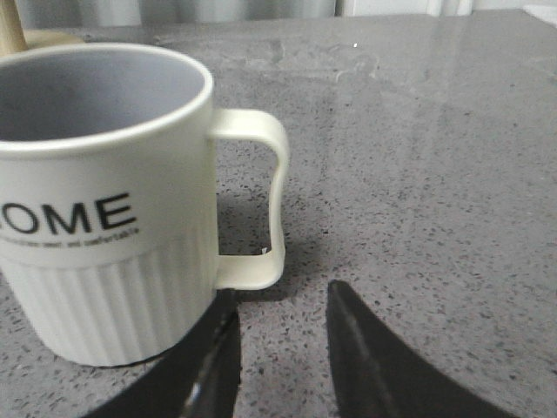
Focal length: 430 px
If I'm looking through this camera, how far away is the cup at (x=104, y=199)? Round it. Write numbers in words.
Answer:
Eleven centimetres
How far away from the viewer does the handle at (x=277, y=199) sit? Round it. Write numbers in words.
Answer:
Fifteen centimetres
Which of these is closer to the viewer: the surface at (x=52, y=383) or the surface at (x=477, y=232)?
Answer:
The surface at (x=52, y=383)
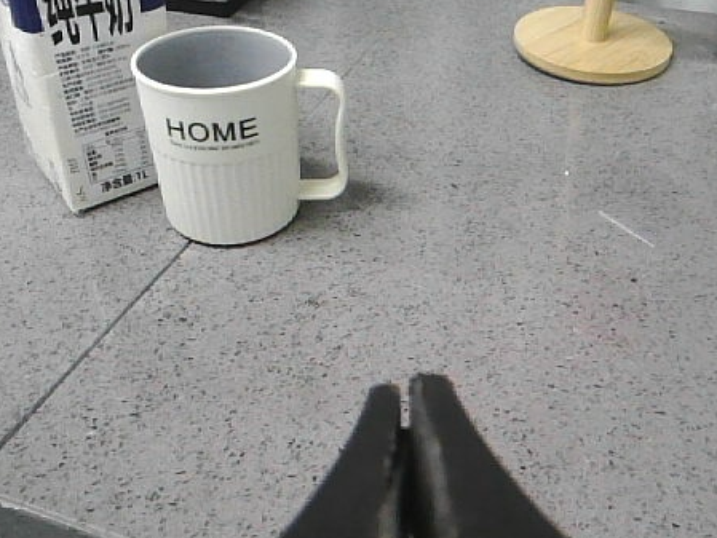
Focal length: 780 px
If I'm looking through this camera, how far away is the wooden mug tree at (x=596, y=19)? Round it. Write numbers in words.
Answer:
Sixty-one centimetres
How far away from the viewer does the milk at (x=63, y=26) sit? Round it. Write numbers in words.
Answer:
Thirty-nine centimetres
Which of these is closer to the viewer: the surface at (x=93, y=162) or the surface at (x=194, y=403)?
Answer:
The surface at (x=194, y=403)
